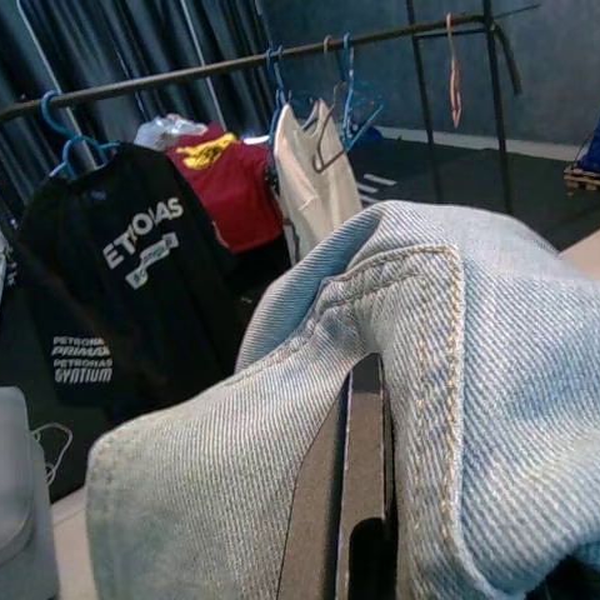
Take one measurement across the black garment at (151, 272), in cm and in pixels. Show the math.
Real size ~ 34.3 cm
Endpoints: (33, 310), (225, 249)
Size in pixels = sqrt((225 - 33)**2 + (310 - 249)**2) = 201 px
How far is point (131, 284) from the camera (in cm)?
79.9
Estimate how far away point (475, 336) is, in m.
0.08
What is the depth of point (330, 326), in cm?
12.4
